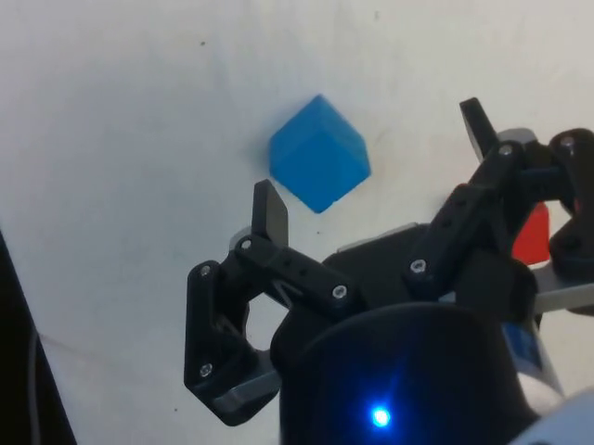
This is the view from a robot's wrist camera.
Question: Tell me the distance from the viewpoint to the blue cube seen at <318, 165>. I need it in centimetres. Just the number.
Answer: 37.0

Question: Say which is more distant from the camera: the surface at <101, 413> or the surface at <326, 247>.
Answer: surface at <101, 413>

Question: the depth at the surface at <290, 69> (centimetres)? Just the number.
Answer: 38.3

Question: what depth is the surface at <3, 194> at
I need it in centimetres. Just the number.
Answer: 44.5

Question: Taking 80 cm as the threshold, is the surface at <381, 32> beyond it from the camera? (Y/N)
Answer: N

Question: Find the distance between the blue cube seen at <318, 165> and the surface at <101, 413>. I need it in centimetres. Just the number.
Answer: 41.6

